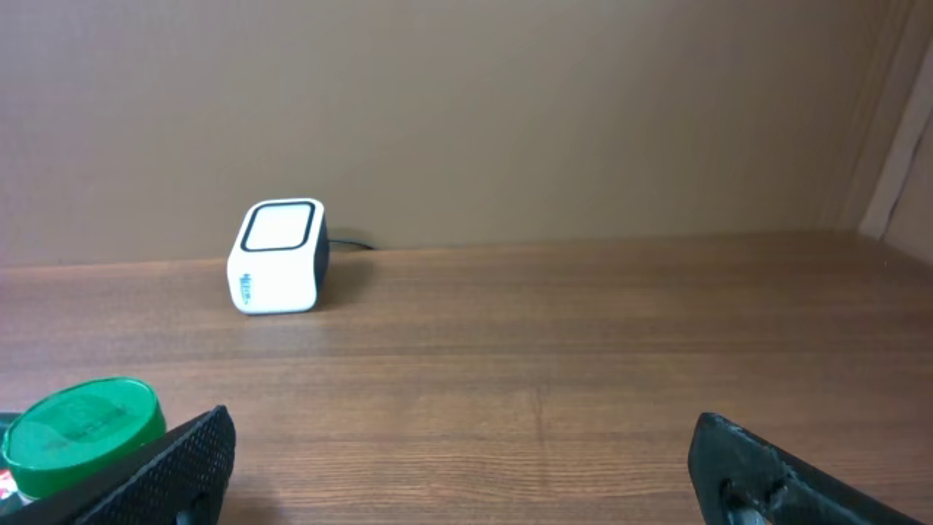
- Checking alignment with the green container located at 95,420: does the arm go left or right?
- Left.
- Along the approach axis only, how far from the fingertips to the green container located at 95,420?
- 11.8 cm.
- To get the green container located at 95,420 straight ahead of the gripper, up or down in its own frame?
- Down.
